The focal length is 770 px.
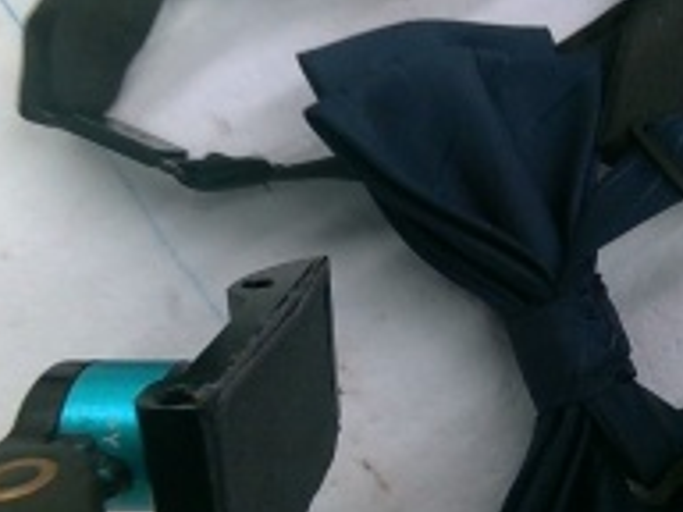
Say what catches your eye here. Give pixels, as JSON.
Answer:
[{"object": "navy bow tie", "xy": [535, 204]}]

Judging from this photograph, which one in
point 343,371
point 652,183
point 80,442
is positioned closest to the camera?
point 80,442

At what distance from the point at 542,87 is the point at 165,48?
0.071 meters

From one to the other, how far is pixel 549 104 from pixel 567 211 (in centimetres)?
2.1

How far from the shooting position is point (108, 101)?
147 mm

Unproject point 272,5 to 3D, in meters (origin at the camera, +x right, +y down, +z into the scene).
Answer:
(-0.012, -0.048, 0.153)

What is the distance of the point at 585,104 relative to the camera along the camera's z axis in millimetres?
126

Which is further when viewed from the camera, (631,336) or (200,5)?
(200,5)

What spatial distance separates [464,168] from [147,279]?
0.060m

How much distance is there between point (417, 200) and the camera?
0.382 feet

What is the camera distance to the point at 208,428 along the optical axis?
0.070 metres

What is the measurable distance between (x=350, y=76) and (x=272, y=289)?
4.6cm

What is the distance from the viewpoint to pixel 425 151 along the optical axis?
0.119 m

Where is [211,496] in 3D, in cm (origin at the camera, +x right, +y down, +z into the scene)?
(-1.1, 2.1, 7.1)

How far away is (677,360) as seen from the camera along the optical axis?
0.130 meters

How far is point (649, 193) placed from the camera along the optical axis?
0.114 meters

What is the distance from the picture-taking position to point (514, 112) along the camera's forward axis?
126mm

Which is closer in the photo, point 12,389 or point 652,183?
point 652,183
